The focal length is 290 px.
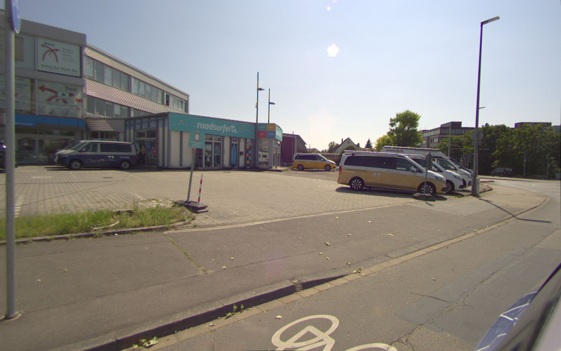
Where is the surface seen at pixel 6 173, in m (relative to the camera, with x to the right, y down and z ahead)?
(-13.83, 0.09, 14.84)

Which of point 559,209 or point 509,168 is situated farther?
point 509,168

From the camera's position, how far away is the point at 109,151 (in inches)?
807

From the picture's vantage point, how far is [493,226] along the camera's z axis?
26.8 feet

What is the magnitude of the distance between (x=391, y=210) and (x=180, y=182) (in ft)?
31.1

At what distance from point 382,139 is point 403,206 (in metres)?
64.4

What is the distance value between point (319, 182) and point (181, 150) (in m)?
11.4

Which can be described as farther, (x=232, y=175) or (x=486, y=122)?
(x=486, y=122)

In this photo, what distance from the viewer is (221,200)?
30.8 feet

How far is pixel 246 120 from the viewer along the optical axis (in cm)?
2785

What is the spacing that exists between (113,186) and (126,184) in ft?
2.70

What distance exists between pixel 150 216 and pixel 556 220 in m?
11.8

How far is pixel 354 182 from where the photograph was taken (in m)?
14.7

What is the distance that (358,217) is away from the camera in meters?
7.82

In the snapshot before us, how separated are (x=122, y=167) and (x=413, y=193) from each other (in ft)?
63.5

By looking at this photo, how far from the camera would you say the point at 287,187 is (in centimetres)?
1414

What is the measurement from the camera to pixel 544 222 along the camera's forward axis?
28.9ft

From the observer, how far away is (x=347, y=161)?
14868 millimetres

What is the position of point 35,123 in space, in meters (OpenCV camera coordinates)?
(-19.44, -3.74, 23.40)

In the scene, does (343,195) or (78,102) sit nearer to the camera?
(343,195)

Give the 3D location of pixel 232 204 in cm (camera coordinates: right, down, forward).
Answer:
(-132, 93, 866)

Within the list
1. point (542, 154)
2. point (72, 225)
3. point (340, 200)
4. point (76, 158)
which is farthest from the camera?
point (542, 154)

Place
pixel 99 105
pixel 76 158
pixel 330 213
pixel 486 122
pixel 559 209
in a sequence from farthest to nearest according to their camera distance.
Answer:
pixel 486 122 > pixel 99 105 > pixel 76 158 > pixel 559 209 > pixel 330 213
